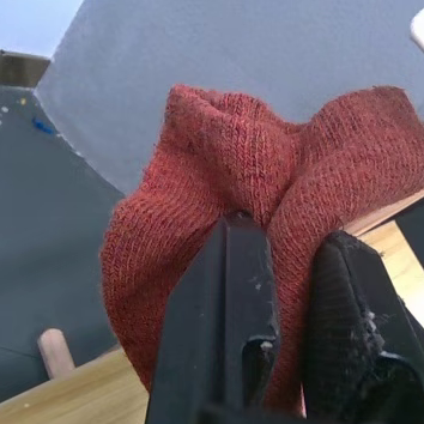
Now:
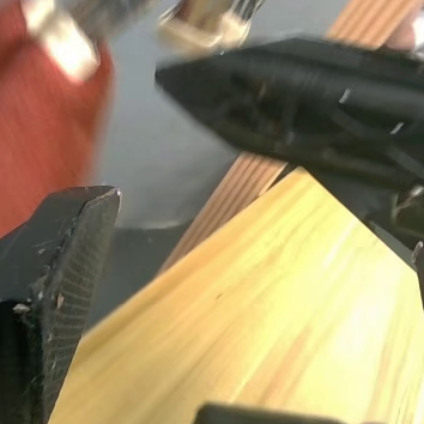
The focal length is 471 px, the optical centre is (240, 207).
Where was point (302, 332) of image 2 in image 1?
hidden
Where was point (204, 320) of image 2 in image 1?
hidden
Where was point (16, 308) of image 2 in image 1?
on the gripper
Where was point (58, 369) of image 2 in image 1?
on the gripper
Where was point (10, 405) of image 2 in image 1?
on the gripper
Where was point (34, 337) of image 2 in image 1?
on the gripper
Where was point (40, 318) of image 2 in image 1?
on the gripper
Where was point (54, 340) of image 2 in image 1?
on the gripper
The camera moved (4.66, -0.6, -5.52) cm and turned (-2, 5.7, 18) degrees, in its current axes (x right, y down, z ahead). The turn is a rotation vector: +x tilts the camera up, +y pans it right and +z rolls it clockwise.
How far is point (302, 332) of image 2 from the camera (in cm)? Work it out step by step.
Match in image 1: hidden, so can't triangulate
Estimated depth ≈ 40.4 cm
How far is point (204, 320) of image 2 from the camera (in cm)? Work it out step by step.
Match in image 1: hidden, so can't triangulate
Estimated depth ≈ 36.3 cm
